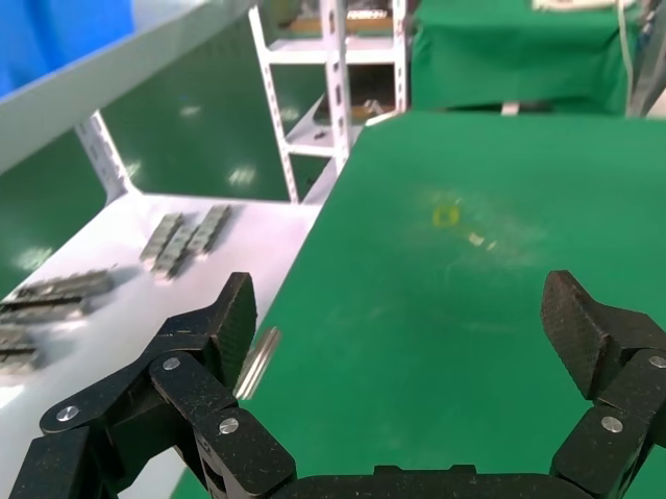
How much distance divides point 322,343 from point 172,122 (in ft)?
9.285

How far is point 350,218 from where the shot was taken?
575mm

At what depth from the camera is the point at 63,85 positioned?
22.5 centimetres

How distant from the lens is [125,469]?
0.102 m

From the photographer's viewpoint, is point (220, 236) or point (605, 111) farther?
point (605, 111)

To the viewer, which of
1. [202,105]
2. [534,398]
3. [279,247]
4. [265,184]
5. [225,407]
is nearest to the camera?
[225,407]

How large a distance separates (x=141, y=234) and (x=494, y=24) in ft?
3.385

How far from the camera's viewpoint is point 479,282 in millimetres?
466

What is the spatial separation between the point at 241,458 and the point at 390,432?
30.3cm

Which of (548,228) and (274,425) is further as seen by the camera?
(548,228)

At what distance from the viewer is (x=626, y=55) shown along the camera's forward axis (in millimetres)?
1108

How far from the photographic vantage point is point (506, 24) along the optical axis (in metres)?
1.183

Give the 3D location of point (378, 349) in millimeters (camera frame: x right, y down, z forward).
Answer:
(43, 93, 419)

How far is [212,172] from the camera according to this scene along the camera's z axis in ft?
7.923

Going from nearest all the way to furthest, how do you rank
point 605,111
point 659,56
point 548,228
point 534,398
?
point 534,398
point 548,228
point 605,111
point 659,56

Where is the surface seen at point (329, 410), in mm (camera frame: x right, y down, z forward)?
(-2, 135, 378)

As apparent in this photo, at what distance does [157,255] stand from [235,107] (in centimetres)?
248.1

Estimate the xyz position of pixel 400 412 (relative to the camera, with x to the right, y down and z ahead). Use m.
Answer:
(0.056, 0.134, 0.368)

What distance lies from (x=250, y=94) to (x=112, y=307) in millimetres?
2728

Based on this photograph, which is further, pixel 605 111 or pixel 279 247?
pixel 605 111

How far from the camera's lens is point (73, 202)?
245.5 cm

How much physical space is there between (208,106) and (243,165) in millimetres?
855

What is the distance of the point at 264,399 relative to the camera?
39.4 cm
